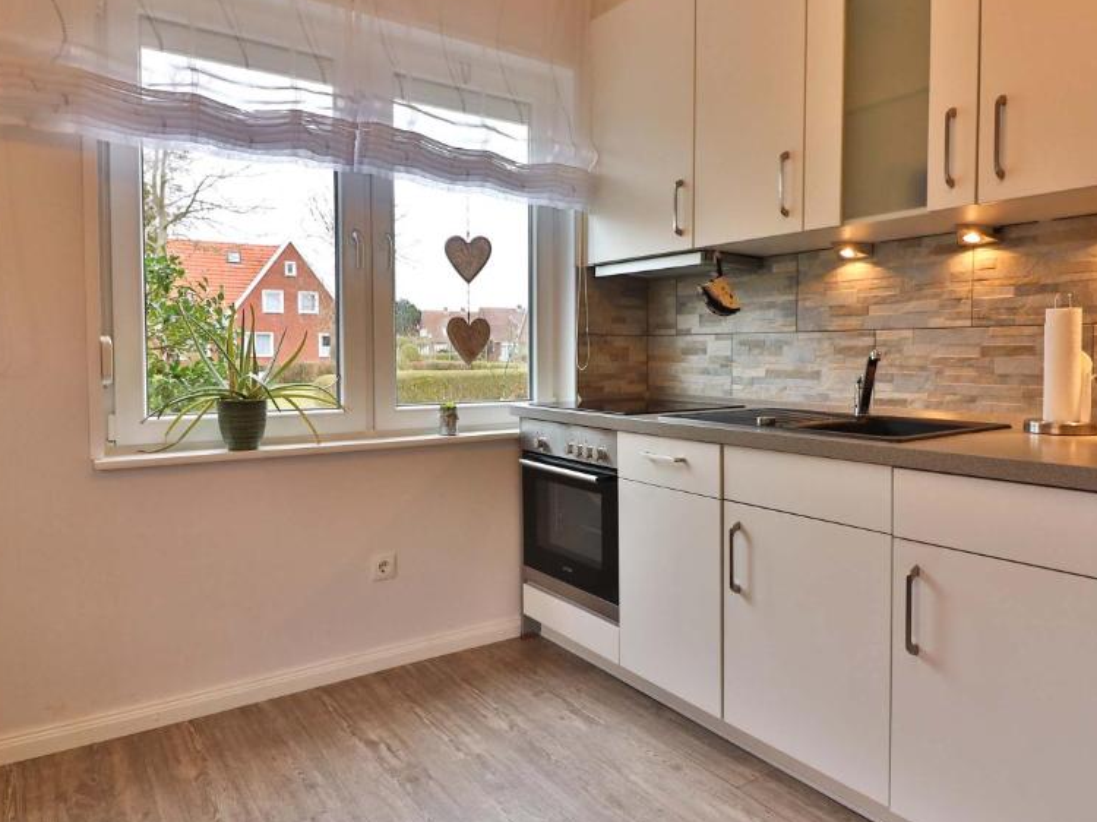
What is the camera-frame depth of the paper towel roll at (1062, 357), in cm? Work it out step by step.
Edge pixels: (1066, 306), (1064, 424)
True size parallel to the image plane ≈ 26.6 cm
Size in pixels = √((1066 − 1064)² + (424 − 306)²) = 118 px
Focal length ≈ 790 px
Depth = focal length × true size / size in pixels = 790 × 26.6 / 118 = 178.1 cm
